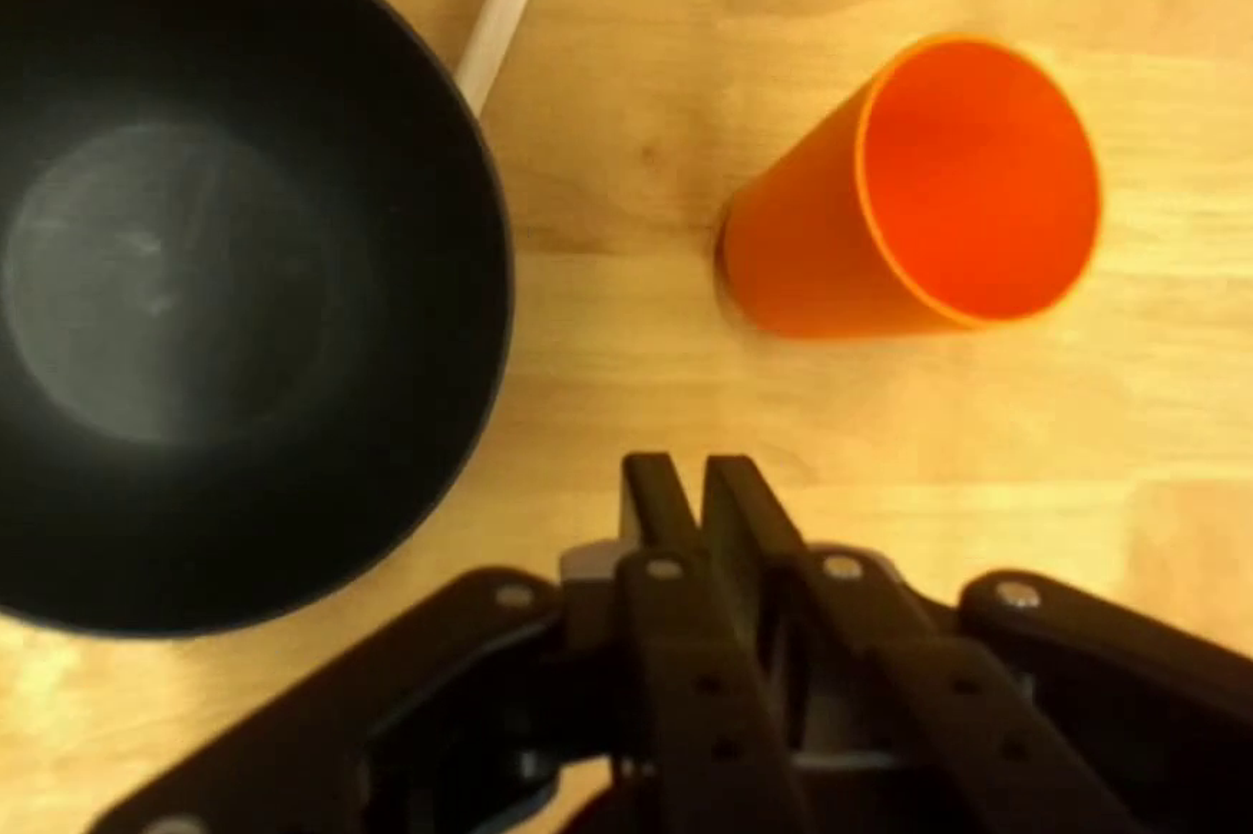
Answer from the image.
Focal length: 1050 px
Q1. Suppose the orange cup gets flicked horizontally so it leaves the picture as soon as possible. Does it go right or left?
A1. right

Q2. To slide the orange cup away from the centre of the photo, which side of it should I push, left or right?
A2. left

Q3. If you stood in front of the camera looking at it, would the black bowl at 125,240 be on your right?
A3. yes

